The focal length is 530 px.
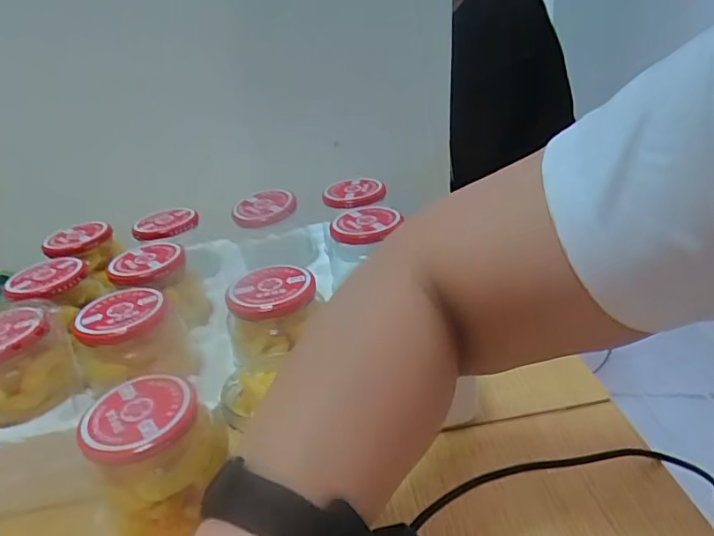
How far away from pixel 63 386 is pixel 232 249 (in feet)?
0.910

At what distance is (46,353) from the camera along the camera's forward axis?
1.392ft

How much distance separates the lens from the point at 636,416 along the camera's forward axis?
17.69 inches

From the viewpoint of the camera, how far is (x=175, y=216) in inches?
23.48

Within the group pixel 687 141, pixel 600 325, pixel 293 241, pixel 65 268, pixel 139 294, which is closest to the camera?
pixel 687 141

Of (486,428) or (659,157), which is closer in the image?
(659,157)

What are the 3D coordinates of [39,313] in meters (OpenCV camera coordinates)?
(-0.256, 0.037, 0.431)

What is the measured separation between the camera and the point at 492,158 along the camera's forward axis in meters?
0.888

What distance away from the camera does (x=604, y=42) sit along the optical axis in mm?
862

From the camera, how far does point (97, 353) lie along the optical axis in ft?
1.340

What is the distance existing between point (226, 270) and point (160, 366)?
0.749 ft

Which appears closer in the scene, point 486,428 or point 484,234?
point 484,234

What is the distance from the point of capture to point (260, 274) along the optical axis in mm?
443

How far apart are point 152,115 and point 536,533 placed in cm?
55.9

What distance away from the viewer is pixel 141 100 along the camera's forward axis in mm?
577

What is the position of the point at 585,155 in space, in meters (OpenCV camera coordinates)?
(0.100, -0.049, 0.234)

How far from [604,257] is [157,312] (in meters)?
0.320

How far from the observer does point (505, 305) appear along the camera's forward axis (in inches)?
10.68

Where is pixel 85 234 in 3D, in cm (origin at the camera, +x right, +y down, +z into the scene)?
(-29.4, -3.7, 57.7)

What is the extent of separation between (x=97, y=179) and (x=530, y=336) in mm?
708

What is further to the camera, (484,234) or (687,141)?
(484,234)

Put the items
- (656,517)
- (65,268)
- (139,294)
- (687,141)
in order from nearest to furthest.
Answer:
(687,141), (656,517), (139,294), (65,268)

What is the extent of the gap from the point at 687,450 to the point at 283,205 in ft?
1.429
